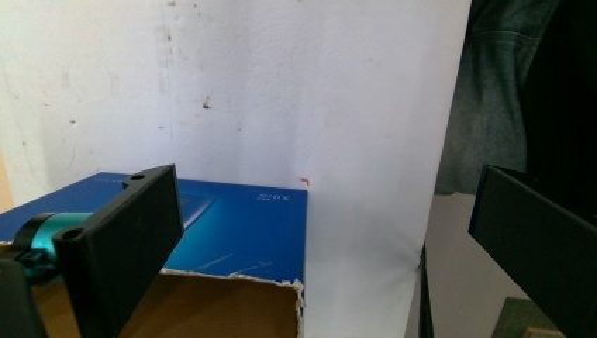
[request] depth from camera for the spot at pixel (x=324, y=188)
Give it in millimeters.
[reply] 351 mm, roughly.
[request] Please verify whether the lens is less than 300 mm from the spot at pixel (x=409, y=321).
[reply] no
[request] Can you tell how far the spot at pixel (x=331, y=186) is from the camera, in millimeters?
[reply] About 350 mm from the camera.
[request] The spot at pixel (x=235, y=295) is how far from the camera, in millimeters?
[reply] It's 311 mm away.
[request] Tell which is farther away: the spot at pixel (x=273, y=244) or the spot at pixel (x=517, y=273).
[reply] My answer is the spot at pixel (x=273, y=244).
